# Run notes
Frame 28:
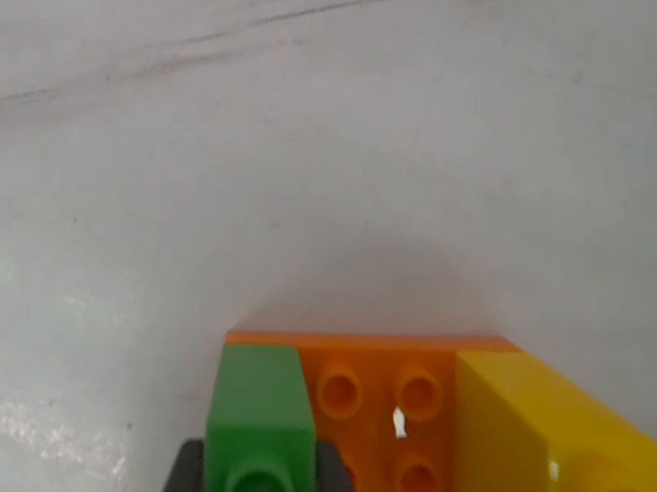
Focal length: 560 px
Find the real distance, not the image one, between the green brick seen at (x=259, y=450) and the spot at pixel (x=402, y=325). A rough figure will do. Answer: The distance is about 56 millimetres.
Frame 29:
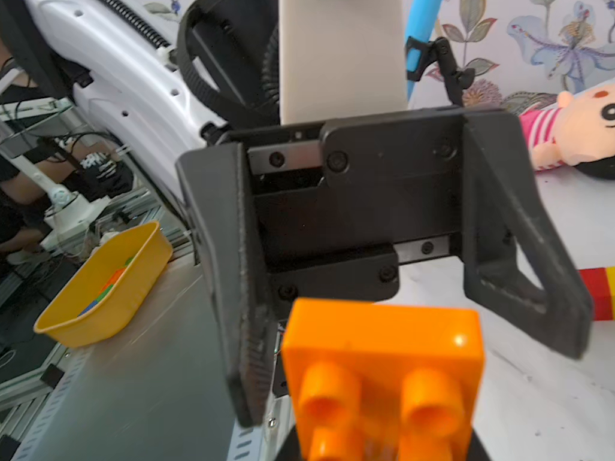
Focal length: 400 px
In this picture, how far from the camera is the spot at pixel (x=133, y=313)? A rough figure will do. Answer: Roughly 778 millimetres from the viewpoint.
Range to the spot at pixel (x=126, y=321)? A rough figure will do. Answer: Roughly 767 millimetres from the viewpoint.
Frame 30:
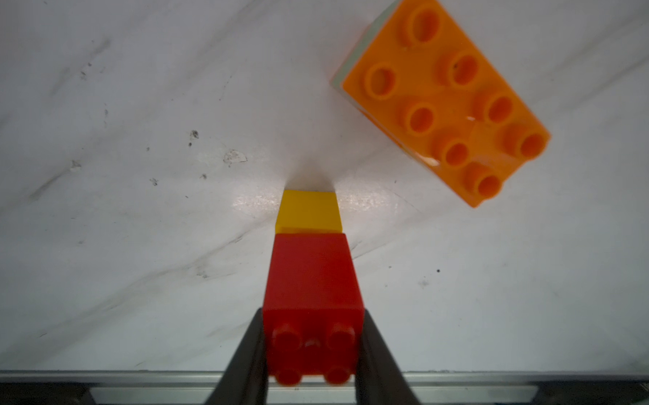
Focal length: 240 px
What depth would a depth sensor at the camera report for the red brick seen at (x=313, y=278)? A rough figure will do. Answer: That's 84 millimetres.
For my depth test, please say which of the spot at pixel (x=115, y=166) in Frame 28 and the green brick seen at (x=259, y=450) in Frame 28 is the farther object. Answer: The spot at pixel (x=115, y=166) in Frame 28 is the more distant one.
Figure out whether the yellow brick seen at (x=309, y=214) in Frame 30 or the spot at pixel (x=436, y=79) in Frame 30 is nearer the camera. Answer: The closer one is the spot at pixel (x=436, y=79) in Frame 30.
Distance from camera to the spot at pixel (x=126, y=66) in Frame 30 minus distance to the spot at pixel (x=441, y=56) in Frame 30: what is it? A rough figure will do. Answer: About 45 millimetres further away.
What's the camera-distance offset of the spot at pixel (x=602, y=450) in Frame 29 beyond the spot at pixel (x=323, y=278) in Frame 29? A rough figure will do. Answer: About 108 millimetres further away.
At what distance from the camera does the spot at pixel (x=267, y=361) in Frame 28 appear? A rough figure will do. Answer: The spot at pixel (x=267, y=361) in Frame 28 sits about 108 millimetres away.
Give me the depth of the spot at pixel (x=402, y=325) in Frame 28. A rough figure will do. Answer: Roughly 128 millimetres from the viewpoint.
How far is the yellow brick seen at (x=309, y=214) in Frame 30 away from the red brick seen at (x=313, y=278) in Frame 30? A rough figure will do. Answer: Around 42 millimetres.
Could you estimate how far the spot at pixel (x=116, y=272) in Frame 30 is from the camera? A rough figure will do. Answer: About 163 millimetres.
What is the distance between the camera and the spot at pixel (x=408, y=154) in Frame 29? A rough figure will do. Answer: It's roughly 130 millimetres from the lens.
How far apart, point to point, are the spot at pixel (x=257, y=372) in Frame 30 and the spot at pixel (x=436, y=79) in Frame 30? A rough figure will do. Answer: 94 millimetres or so.
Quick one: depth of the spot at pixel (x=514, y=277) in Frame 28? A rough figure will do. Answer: 131 millimetres or so.
